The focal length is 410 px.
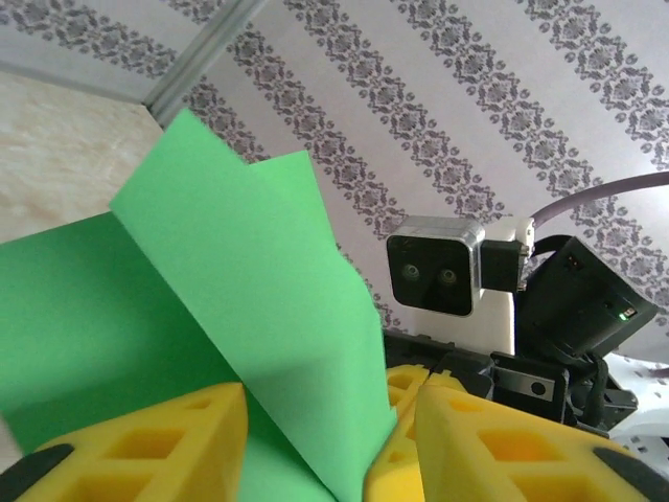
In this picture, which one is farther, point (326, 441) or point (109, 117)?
point (109, 117)

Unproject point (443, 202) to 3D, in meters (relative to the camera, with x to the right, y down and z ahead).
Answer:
(0.199, -0.089, 0.705)

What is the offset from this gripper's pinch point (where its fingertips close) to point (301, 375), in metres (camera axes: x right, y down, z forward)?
(-0.007, -0.004, 0.007)

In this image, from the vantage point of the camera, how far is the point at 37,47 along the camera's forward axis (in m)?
0.564

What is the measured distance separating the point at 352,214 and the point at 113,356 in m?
0.666

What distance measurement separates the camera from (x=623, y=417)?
0.284 meters

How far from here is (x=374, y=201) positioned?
0.738m

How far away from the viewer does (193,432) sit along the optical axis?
0.069 m

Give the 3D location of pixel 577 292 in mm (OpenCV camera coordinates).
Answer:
(141, 21, 230)

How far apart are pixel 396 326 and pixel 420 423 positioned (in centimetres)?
68.3

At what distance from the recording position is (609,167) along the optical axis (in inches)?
24.77

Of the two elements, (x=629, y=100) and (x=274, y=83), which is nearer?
(x=629, y=100)

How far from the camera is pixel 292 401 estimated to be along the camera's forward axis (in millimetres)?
100

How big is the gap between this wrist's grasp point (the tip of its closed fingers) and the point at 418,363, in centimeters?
11.3

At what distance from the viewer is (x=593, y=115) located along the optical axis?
0.624 meters

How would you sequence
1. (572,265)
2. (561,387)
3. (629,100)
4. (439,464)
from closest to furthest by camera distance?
(439,464) < (561,387) < (572,265) < (629,100)

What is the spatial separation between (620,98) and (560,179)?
13.9 centimetres

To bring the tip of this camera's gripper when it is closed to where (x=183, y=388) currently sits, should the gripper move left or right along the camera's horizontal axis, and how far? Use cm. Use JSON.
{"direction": "left", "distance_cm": 3.8}

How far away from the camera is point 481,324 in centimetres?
20.1

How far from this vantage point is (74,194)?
472 mm

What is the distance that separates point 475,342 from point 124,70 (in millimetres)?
750

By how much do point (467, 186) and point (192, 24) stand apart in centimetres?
56.1

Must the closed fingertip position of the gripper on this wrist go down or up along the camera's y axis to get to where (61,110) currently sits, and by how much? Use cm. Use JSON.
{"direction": "up", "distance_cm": 23.0}

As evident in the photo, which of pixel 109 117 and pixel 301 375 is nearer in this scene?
pixel 301 375

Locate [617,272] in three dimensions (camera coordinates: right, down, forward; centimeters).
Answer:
(16.3, 1.0, 23.0)

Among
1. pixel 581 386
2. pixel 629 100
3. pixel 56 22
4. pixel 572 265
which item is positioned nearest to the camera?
pixel 572 265

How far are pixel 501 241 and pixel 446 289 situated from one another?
3.3 centimetres
